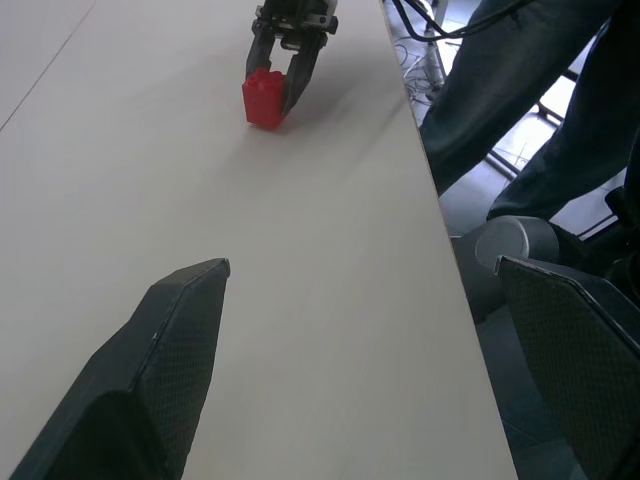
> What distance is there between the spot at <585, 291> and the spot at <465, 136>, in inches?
31.2 in
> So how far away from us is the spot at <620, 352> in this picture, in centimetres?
6.3 cm
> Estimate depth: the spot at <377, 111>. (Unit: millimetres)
381 mm
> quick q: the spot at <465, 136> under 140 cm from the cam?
yes
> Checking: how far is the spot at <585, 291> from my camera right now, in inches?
2.8 in
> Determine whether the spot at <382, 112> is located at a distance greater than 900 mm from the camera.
no
